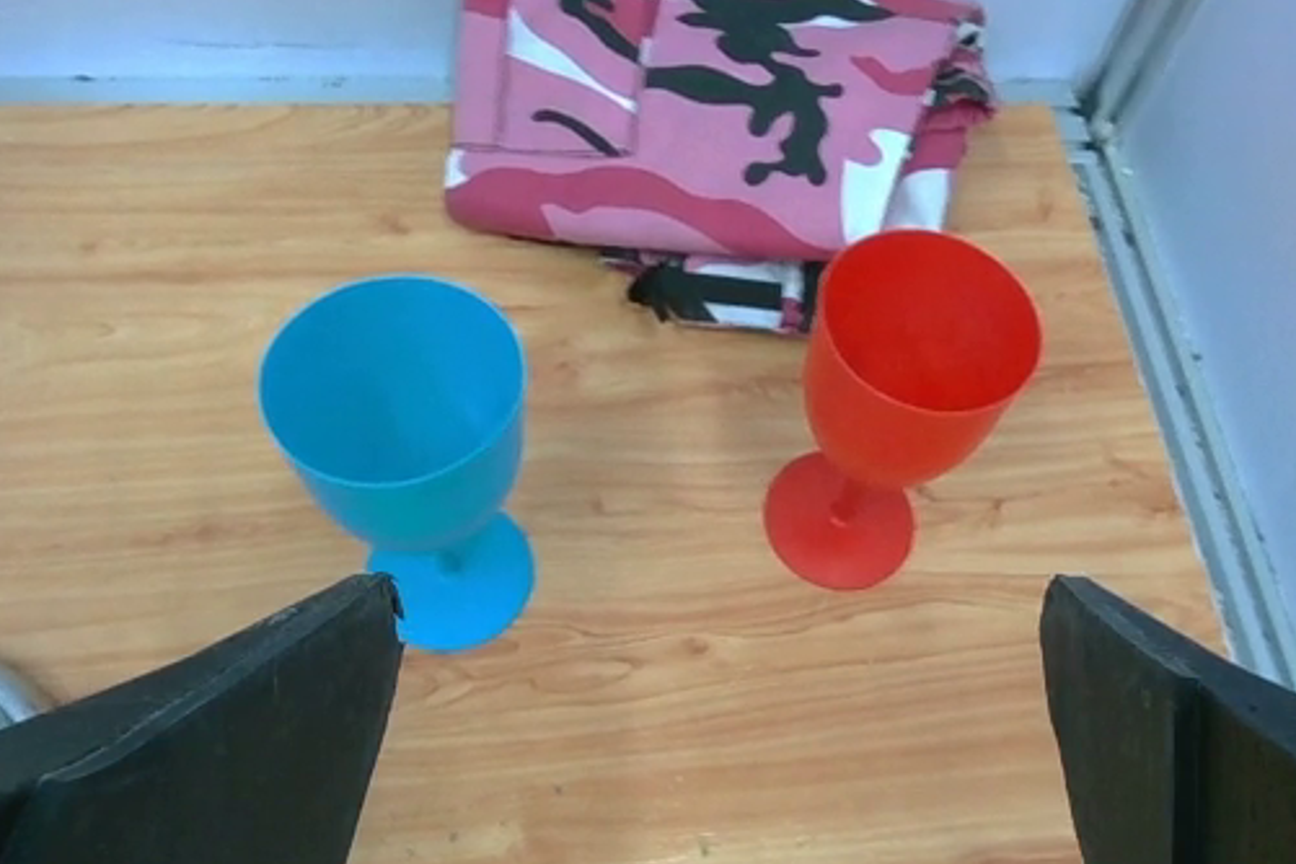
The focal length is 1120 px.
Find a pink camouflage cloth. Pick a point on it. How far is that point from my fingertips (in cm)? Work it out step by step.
Where the fingertips would meet: pixel (715, 608), depth ~ 14.9 cm
Pink camouflage cloth: pixel (720, 107), depth ~ 56.0 cm
Ahead = object depth - fingertip depth = 56.0 - 14.9 = 41.1 cm
Right of the fingertips ~ -1.4 cm
Down from the fingertips ~ -19.8 cm
Straight-line distance = sqrt(ahead**2 + right**2 + down**2) = sqrt(41.1**2 + (-1.4)**2 + (-19.8)**2) = 45.6 cm
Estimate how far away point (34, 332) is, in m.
0.532
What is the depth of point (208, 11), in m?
0.602
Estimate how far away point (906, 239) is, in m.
0.425
